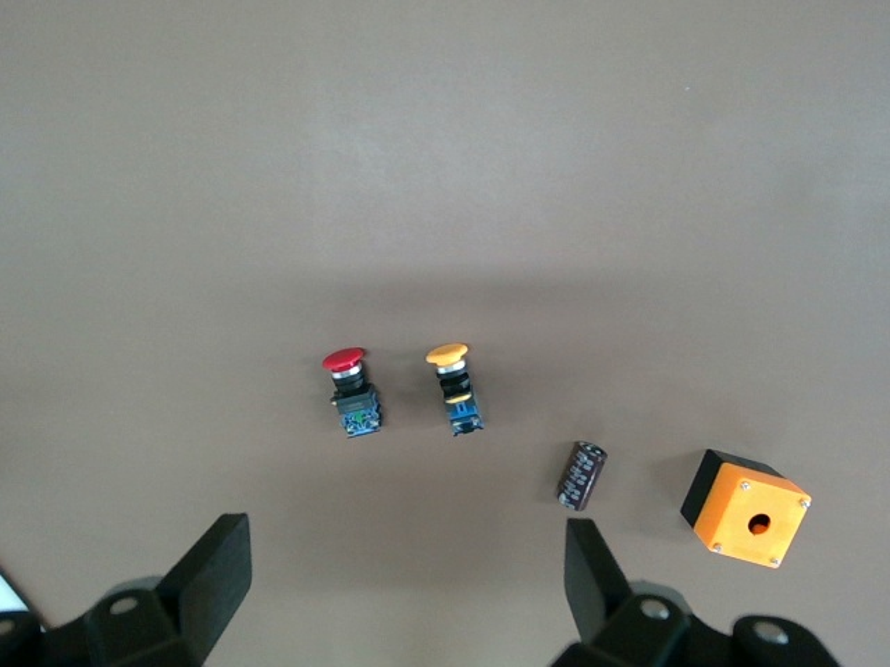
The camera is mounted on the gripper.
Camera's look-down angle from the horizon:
77°
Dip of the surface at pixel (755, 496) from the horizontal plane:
2°
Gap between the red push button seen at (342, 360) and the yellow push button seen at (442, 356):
5.8cm
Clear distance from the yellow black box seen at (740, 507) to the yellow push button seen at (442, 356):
26.0cm
